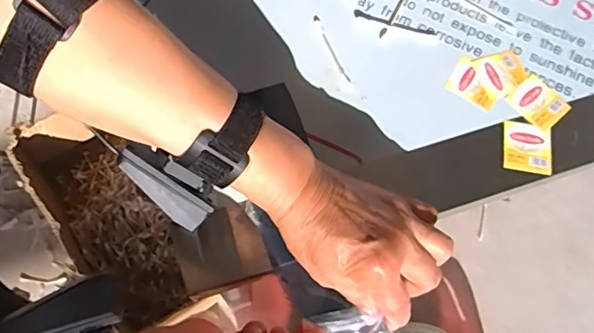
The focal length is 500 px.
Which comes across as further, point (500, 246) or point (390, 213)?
point (500, 246)

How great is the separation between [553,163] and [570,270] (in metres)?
0.553

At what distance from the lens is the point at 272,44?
1.432 ft

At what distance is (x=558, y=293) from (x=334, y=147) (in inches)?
25.56

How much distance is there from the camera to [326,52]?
436mm

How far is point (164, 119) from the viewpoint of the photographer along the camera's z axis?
275 mm

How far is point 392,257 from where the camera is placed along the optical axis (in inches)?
12.25

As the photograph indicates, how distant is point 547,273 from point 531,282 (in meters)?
0.033

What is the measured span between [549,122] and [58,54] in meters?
0.380

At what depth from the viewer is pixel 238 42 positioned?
43.5cm

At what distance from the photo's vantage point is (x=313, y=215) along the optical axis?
1.042 ft

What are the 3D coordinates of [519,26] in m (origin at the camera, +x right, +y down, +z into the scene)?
(0.203, -0.129, 0.459)

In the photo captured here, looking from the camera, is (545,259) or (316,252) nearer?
(316,252)

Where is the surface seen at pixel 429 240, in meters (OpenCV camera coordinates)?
(0.091, 0.051, 0.343)

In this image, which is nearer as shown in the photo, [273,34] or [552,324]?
[273,34]

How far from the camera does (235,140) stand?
289mm

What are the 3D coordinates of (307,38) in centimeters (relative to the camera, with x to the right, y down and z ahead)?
(0.9, -11.4, 44.0)

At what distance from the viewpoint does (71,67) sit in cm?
24.5

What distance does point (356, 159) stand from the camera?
0.406 meters

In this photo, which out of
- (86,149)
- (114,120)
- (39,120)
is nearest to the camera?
(114,120)

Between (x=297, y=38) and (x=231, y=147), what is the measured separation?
185 millimetres

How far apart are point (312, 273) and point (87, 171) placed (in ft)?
1.990

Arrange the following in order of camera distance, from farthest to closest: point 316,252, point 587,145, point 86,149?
point 86,149, point 587,145, point 316,252
